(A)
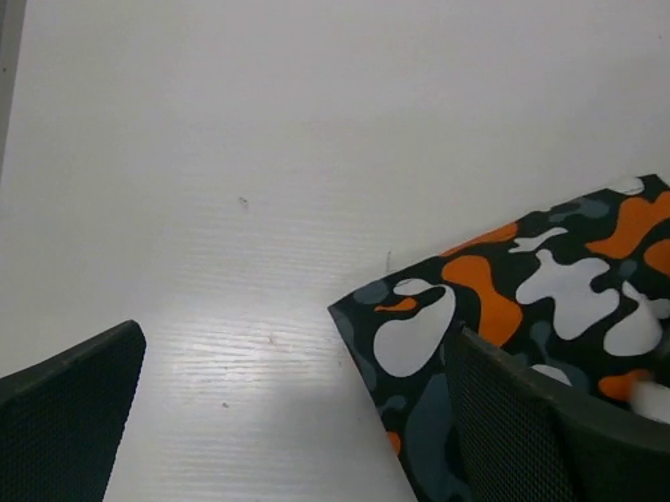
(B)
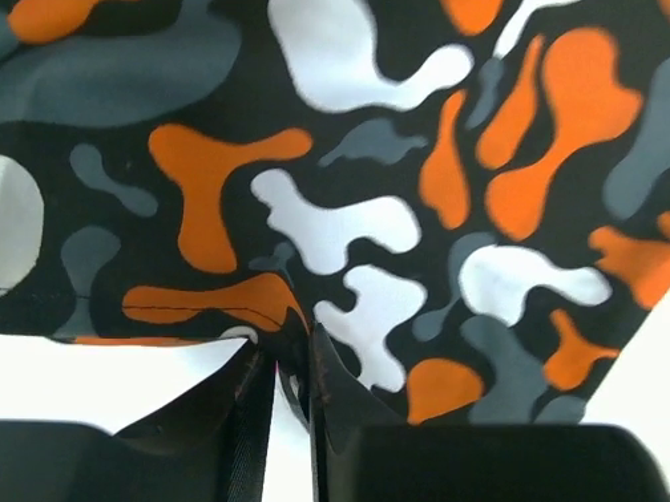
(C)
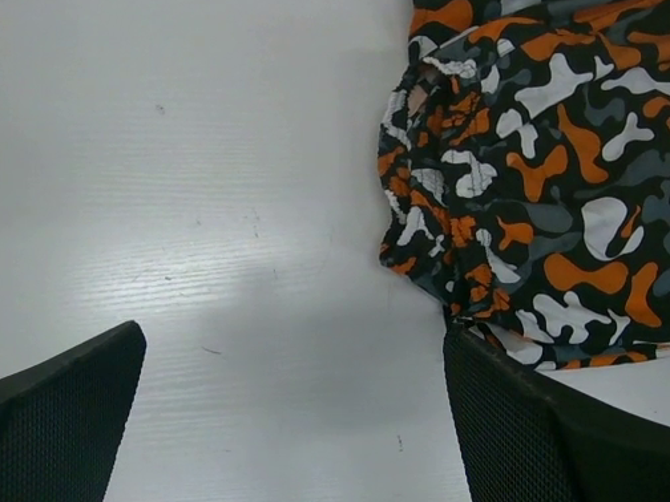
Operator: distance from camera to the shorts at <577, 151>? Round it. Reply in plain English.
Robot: Approximately 14 inches.
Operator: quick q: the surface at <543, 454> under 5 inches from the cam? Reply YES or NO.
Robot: YES.
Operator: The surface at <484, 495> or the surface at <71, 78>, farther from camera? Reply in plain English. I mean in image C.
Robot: That's the surface at <71, 78>.
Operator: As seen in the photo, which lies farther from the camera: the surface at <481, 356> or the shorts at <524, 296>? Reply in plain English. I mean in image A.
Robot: The more distant is the shorts at <524, 296>.
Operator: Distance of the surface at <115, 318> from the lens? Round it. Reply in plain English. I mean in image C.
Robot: Depth: 13 inches.
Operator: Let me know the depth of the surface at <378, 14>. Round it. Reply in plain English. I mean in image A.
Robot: Around 13 inches.
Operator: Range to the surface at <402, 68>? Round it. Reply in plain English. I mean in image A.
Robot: Somewhere near 13 inches.
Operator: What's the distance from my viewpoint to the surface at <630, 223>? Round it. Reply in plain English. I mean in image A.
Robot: Its depth is about 11 inches.
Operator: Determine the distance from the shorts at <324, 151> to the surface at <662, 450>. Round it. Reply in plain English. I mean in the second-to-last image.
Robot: It's about 12 inches.
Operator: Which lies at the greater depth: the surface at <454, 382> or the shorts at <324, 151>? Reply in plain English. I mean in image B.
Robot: The surface at <454, 382> is the farther one.
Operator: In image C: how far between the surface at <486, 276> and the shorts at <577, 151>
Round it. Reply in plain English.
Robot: 4 inches
